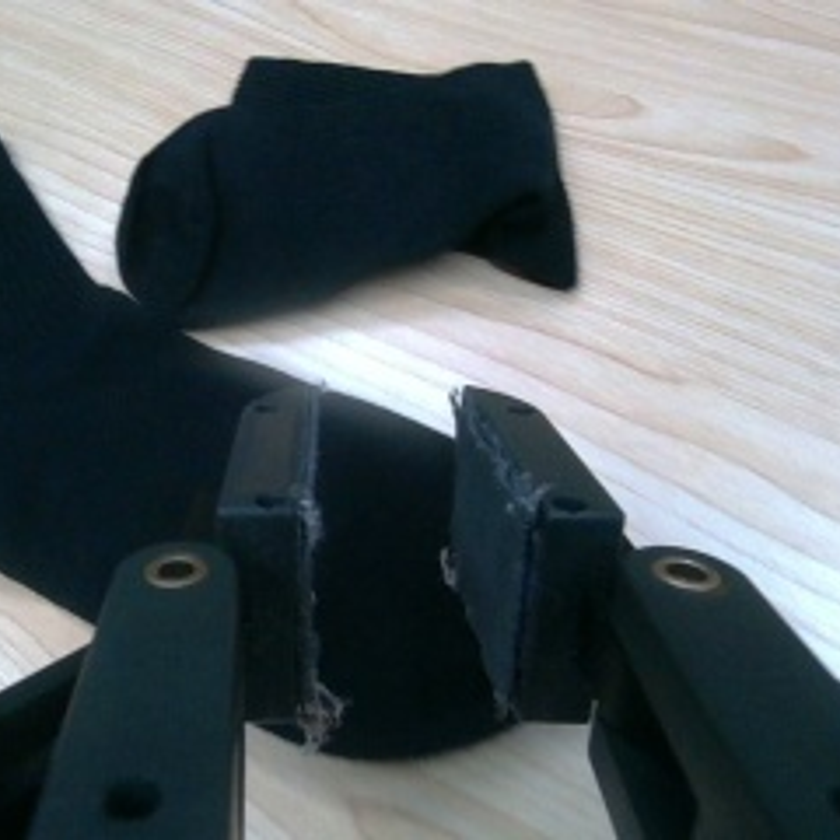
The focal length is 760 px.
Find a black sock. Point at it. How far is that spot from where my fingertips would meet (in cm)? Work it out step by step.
Where the fingertips would meet: pixel (370, 463), depth ≈ 11.2 cm
Black sock: pixel (358, 169), depth ≈ 23.1 cm
Ahead = object depth - fingertip depth = 23.1 - 11.2 = 11.9 cm
Right of the fingertips ≈ 0.6 cm
Down from the fingertips ≈ -8.2 cm
Straight-line distance = sqrt(ahead^2 + right^2 + down^2) = sqrt(11.9^2 + 0.6^2 + (-8.2)^2) = 14.5 cm
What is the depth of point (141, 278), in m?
0.226
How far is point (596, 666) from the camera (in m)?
0.076
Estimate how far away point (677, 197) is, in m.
0.227
